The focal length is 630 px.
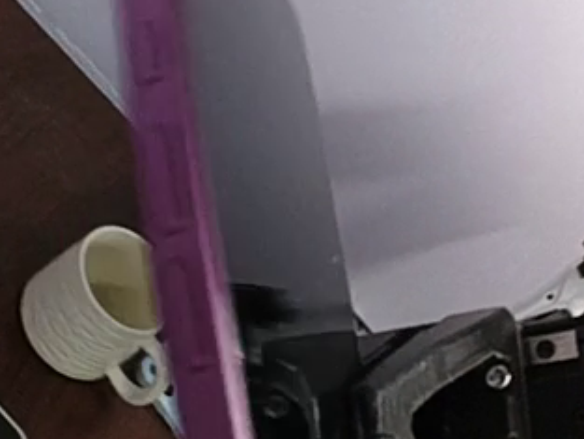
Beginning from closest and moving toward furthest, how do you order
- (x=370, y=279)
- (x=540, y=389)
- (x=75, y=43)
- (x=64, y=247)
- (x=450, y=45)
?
(x=540, y=389) → (x=64, y=247) → (x=450, y=45) → (x=75, y=43) → (x=370, y=279)

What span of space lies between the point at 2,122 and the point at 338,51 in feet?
1.19

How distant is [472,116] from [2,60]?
512mm

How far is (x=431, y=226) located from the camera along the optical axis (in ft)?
2.50

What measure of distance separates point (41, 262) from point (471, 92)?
0.48 meters

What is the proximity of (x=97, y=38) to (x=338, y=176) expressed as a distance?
13.47 inches

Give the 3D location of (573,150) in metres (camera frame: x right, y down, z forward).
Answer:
(0.326, -0.082, 0.677)

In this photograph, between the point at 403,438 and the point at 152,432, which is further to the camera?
the point at 152,432

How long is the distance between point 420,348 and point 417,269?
2.194 feet

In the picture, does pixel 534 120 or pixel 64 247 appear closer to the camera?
pixel 64 247

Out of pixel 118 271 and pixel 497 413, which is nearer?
pixel 497 413

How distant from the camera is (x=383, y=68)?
68.2 cm

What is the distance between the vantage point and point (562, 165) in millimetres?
689

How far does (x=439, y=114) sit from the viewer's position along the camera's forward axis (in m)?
0.69

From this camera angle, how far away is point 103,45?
73.3 cm

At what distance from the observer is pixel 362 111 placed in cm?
71.0

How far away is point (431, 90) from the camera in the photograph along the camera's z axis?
2.237 ft

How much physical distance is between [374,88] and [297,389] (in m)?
0.63

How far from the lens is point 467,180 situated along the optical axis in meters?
0.72

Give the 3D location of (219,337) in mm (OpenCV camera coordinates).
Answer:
(-6, 10, 55)

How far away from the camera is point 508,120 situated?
67.9 centimetres

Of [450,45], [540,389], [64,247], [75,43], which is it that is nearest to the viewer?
[540,389]

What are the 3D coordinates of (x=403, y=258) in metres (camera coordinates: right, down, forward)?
(0.142, 0.049, 0.791)
